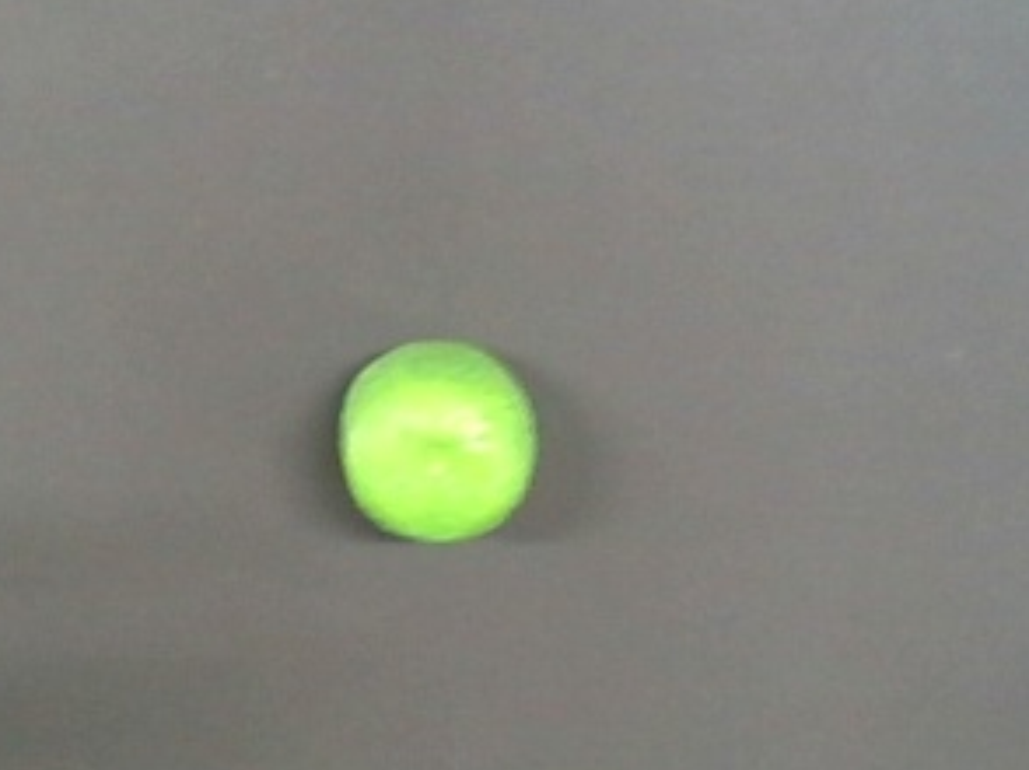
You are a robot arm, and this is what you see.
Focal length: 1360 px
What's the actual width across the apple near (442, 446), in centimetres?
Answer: 7.3 centimetres
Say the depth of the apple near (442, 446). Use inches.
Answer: 19.0 inches
